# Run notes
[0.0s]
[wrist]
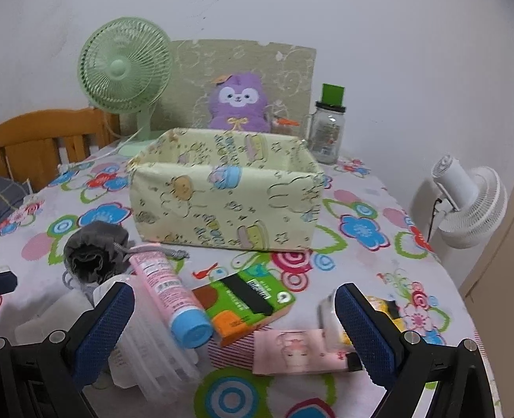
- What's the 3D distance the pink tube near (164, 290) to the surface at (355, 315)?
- 15 cm.
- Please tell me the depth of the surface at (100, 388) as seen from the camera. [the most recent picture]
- 11 cm.
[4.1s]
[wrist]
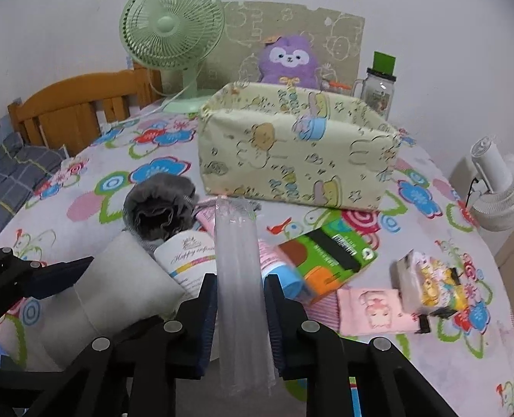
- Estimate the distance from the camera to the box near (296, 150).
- 21 cm.
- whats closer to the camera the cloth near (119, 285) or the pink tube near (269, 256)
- The cloth.
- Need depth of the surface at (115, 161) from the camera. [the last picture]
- 32 cm.
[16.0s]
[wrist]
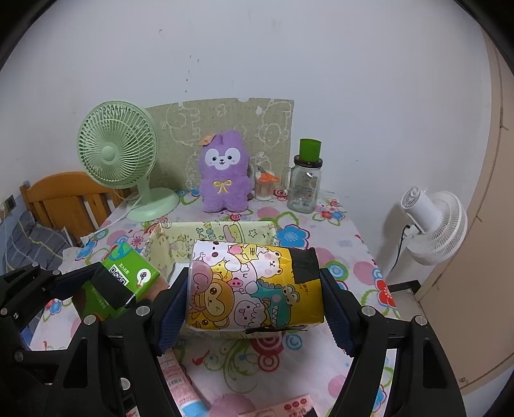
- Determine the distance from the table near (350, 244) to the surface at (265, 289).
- 38 cm.
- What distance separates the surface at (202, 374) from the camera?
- 20 cm.
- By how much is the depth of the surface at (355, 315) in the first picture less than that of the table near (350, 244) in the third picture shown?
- 32 cm.
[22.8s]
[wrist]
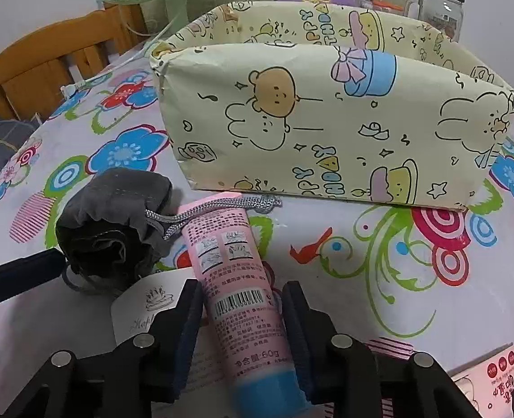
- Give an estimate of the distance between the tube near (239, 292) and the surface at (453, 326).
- 12 cm.
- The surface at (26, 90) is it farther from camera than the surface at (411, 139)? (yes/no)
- Yes.
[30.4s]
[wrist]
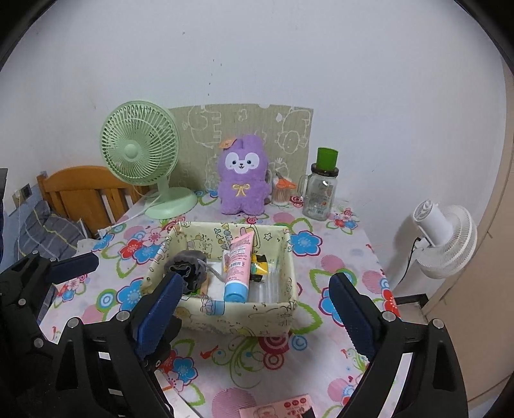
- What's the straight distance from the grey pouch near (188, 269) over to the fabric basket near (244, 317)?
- 10 cm.
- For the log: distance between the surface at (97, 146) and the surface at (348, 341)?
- 98 cm.
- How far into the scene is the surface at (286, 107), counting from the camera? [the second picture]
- 32 cm.
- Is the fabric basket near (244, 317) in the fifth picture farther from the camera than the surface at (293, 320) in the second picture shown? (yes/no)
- Yes.
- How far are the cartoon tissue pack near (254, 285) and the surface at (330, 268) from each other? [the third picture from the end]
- 30 cm.
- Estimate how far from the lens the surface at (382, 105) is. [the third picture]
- 45 cm.
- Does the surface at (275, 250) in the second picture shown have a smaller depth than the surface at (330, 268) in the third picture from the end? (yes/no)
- Yes.
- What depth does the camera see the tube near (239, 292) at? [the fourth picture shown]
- 11 cm.
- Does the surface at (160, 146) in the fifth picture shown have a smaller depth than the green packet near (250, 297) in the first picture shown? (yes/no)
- No.
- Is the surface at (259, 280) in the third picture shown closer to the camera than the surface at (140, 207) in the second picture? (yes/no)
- Yes.
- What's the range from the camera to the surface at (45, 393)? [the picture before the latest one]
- 5 cm.
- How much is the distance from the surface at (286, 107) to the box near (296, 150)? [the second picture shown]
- 15 cm.
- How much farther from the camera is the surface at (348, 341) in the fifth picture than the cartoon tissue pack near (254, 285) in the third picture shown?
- 15 cm.
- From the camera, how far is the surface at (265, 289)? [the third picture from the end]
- 10 cm.
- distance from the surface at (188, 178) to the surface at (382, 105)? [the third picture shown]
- 68 cm.
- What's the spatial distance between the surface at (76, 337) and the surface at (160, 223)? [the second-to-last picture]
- 9 cm.
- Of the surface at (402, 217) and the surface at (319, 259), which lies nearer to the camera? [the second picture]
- The surface at (319, 259).
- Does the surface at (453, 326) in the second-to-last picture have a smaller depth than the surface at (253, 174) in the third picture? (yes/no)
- Yes.
